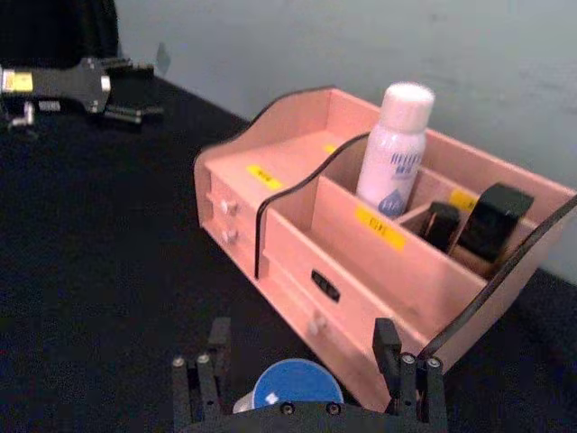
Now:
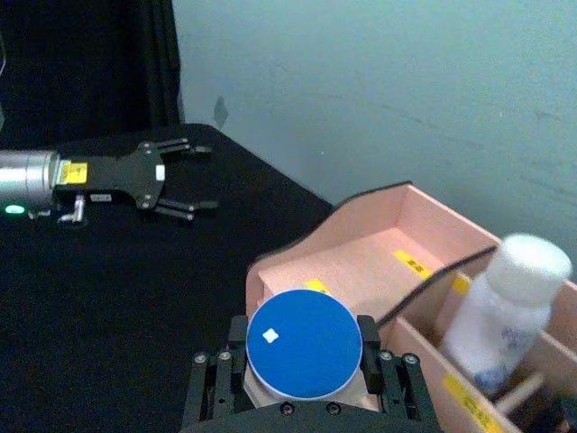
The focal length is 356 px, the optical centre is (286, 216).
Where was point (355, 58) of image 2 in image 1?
out of view
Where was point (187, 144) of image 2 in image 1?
[128, 62]
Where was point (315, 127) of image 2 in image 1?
[253, 58]
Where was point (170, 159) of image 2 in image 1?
[113, 75]
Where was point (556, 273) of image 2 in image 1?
[423, 103]
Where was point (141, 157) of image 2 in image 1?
[85, 70]
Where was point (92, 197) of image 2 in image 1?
[40, 104]
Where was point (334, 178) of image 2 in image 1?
hidden
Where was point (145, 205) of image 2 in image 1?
[94, 109]
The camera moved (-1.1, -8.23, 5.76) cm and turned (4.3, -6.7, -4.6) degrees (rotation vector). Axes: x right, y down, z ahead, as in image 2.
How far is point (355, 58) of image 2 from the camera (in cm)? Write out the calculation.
In image 1: out of view, so can't triangulate
Depth ≈ 46.3 cm
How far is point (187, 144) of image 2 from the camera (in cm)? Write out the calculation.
In image 1: (128, 62)
Lens distortion: small
Corrected for the turn = (128, 62) rotated by (-4.3, 6.7, 4.6) degrees = (190, 89)
Shift in y = 89 - 144 = -55 px
Pixels from centre = 89 - 216 = -127 px
Depth = (focal length · move down - pixels from centre · move ahead) / shift = (356 · (-8.23) - (-127) · 5.76) / (-55) = (-2929.88 - (-731.52)) / (-55) = -2198.36 / (-55) = 40.0 cm
